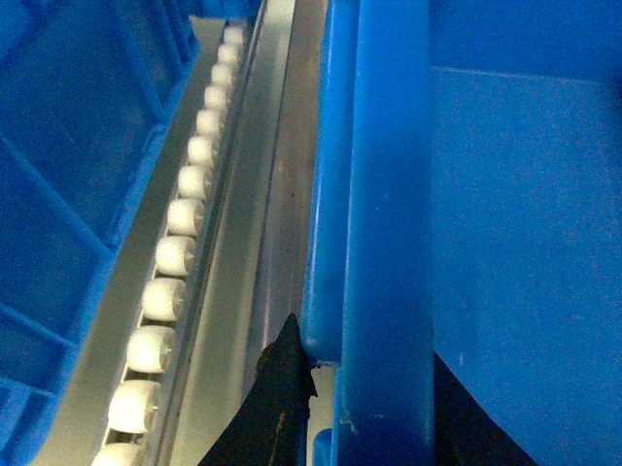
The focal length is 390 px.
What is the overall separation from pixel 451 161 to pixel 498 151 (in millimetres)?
30

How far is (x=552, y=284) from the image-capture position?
22.7 cm

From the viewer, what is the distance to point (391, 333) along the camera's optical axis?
64 mm

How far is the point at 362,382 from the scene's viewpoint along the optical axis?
0.063m

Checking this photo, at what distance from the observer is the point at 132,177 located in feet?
1.014

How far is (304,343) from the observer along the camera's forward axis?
0.085 metres

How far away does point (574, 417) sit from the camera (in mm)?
212

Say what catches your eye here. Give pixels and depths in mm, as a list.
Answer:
- roller track (174,252): 291 mm
- blue box (58,194): 225 mm

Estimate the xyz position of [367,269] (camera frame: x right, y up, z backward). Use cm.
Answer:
(0.8, -0.5, -6.6)

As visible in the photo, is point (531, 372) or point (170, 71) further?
point (170, 71)

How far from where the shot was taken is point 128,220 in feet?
0.964

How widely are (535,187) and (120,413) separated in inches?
11.59

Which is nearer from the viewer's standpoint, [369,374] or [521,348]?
[369,374]

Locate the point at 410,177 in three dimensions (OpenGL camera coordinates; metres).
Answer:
(0.016, 0.011, -0.069)

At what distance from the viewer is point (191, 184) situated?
12.86 inches

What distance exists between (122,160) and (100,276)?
0.296 feet

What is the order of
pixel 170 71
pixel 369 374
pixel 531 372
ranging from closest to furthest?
pixel 369 374
pixel 531 372
pixel 170 71

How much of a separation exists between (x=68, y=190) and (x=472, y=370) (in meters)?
0.262
